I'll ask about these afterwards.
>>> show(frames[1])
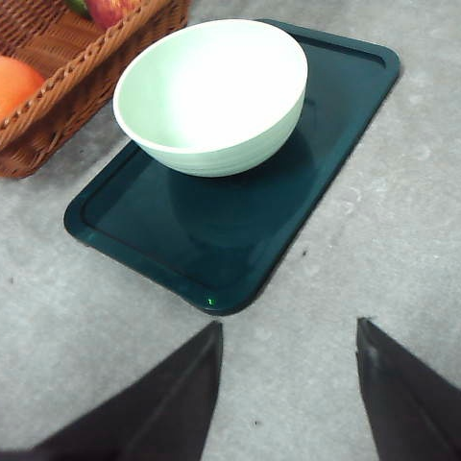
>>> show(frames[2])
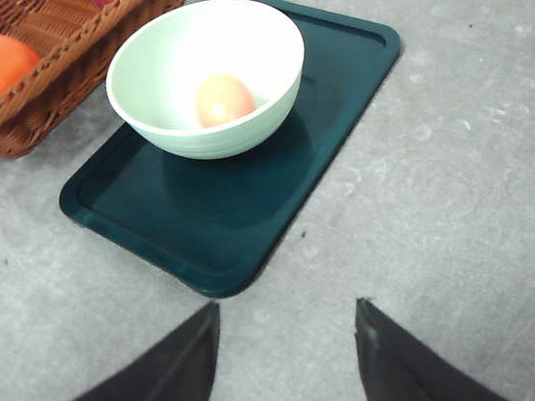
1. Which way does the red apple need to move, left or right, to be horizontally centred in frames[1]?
right
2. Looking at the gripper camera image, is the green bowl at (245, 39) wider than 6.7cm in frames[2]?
yes
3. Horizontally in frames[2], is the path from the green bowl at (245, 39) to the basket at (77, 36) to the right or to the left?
left
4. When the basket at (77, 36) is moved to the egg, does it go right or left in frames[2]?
right
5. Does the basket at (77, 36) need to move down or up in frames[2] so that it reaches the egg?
down
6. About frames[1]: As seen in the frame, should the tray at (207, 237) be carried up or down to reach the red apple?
up
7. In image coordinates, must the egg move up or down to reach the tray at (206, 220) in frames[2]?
down
